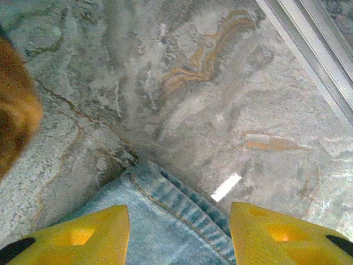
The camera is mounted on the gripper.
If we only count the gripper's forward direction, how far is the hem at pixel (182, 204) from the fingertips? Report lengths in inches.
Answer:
Looks like 1.9 in.
